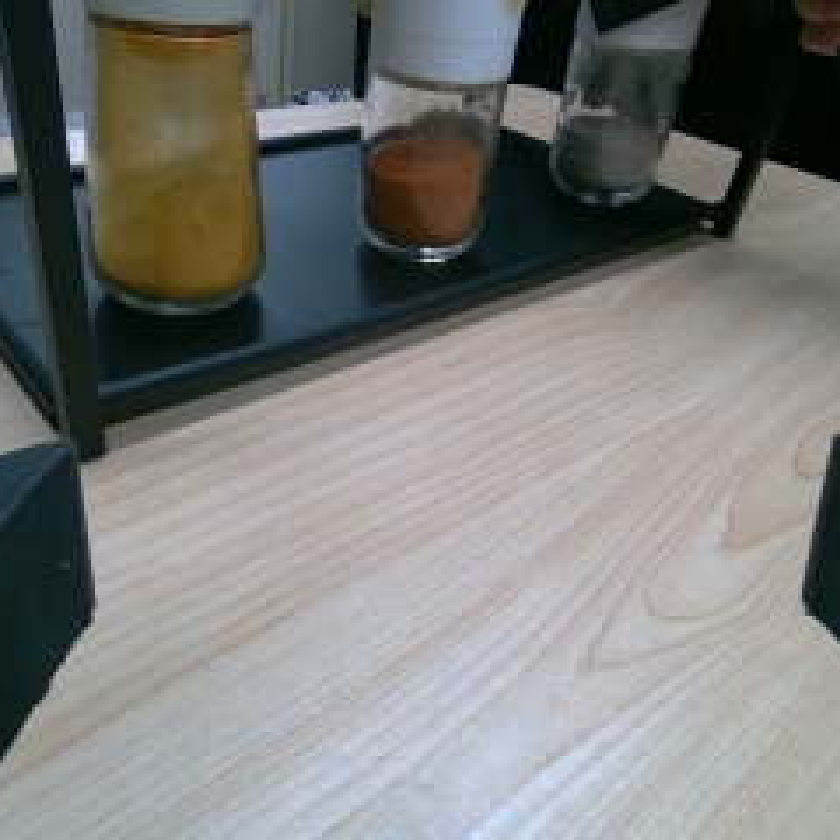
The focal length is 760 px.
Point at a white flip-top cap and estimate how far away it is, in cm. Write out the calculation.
Position in the image: (439, 40)
Opposite edges: (372, 42), (516, 42)
Size in pixels = 516 - 372 = 144 px
True size ~ 6.4 cm
Distance = focal length * true size / size in pixels = 760 * 6.4 / 144 = 33.8 cm
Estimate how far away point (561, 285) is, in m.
0.408
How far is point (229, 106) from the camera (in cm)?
27.8
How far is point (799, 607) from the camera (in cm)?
23.2
